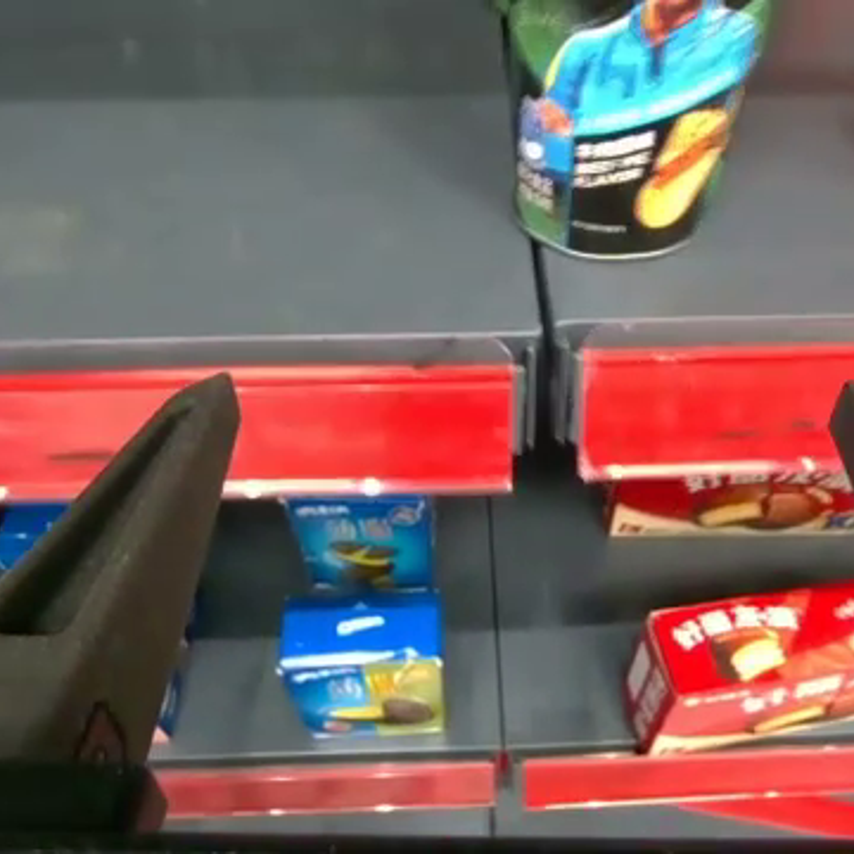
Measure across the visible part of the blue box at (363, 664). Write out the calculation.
Actual size ~ 9.3 cm
Edges: (278, 669), (442, 661)
Size in pixels = sqrt((442 - 278)**2 + (669 - 661)**2) = 164 px
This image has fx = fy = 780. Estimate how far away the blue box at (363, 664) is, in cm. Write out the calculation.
Distance from the camera = focal length * actual size / size in pixels = 780 * 9.3 / 164 = 44.2 cm
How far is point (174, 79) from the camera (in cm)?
31.6
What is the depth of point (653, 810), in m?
0.547
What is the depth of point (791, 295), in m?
0.232
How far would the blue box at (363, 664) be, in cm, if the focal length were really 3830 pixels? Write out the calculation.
Distance from the camera = focal length * actual size / size in pixels = 3830 * 9.3 / 164 = 217.2 cm
